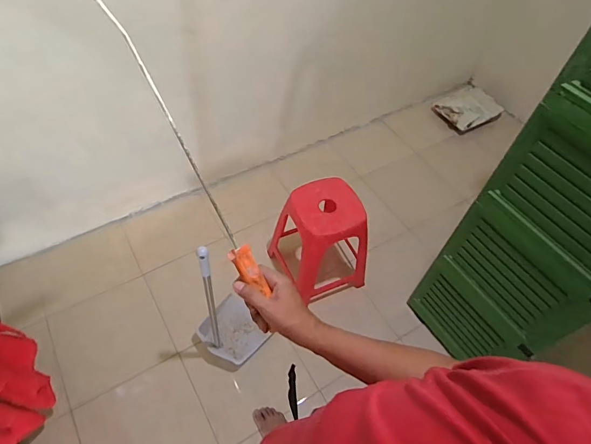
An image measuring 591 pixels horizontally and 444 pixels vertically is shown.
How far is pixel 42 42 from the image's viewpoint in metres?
1.256

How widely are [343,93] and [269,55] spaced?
499 millimetres

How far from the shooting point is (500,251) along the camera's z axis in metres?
1.183

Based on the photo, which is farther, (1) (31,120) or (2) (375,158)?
(2) (375,158)

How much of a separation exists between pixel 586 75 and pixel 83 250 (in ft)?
6.176

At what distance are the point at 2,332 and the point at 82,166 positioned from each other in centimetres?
78.7

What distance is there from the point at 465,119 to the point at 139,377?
2148 mm

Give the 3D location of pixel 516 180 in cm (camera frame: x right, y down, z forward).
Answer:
(56.9, -10.7, 101.8)

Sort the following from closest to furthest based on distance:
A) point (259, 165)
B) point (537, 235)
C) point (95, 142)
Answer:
point (537, 235) < point (95, 142) < point (259, 165)

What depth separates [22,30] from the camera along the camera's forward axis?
3.974 ft

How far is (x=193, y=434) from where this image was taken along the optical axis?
1.451m

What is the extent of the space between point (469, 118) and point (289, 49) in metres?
1.177

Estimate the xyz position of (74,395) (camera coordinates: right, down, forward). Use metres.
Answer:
(-0.827, 0.647, 1.484)

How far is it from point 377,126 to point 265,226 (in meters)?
1.023

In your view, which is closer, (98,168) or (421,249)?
(98,168)

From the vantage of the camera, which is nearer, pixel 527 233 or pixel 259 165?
pixel 527 233

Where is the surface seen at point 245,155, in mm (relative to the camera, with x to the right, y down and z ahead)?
(-255, -340, 2024)

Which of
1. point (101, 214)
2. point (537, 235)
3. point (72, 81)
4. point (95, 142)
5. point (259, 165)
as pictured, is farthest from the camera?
point (259, 165)

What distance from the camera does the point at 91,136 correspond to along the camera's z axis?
1.539 meters

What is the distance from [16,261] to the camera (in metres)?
1.723

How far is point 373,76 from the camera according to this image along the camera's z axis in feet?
7.598

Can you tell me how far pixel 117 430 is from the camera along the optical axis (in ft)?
4.792

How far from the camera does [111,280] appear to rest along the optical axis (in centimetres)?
173.5
